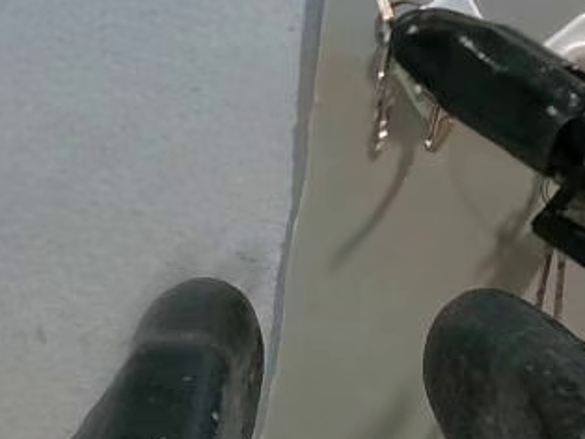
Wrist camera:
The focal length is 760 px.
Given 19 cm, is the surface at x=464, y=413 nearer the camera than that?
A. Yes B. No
A. Yes
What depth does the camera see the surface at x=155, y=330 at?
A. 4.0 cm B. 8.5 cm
B. 8.5 cm
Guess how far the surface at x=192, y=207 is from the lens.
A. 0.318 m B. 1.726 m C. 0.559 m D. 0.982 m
A. 0.318 m
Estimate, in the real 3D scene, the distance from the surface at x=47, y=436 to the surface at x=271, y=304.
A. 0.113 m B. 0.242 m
A. 0.113 m
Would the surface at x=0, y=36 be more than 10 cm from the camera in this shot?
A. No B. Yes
B. Yes
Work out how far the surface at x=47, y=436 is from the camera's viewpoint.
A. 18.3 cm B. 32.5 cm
B. 32.5 cm
